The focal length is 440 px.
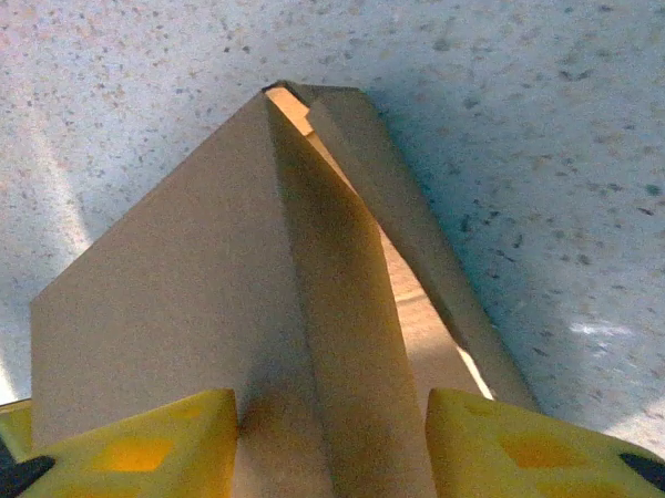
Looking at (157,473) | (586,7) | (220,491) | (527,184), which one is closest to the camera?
(157,473)

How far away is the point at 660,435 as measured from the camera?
13.3 cm

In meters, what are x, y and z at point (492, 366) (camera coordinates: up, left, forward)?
(-0.033, -0.045, 0.123)

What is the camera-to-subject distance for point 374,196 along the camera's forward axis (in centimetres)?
10.6

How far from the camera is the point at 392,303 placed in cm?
12.7

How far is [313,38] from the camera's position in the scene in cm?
13.4

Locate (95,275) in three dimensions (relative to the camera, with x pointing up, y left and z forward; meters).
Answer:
(-0.009, 0.085, 0.154)

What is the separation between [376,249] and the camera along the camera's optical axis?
126mm

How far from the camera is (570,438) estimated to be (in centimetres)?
6.8

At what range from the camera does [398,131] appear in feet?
0.439

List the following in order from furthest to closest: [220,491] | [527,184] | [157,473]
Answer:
1. [527,184]
2. [220,491]
3. [157,473]

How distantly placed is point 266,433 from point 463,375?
8.5cm

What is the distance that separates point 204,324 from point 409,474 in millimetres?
59

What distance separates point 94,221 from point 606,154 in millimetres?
229

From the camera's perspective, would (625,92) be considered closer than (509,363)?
Yes

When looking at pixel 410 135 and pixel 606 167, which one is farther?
pixel 410 135

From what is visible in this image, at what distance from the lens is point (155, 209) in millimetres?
126

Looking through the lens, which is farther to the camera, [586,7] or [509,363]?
[509,363]

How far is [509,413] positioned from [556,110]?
0.079 meters

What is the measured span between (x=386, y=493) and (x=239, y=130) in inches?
3.35

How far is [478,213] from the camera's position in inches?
5.21

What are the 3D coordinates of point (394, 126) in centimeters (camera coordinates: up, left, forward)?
(3.8, -1.9, 13.4)

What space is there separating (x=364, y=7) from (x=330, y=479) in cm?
12.0
